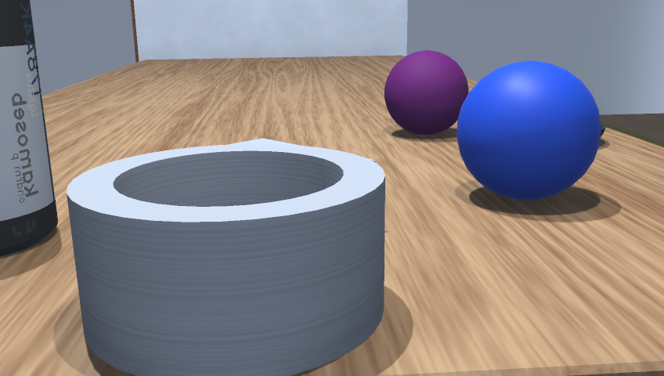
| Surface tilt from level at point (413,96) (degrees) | 90° |
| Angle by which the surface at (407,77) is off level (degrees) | 63° |
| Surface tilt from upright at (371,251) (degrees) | 0° |
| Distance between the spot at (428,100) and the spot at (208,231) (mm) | 361 millimetres |
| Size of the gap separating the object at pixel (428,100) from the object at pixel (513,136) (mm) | 125 millimetres |
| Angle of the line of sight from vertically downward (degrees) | 75° |
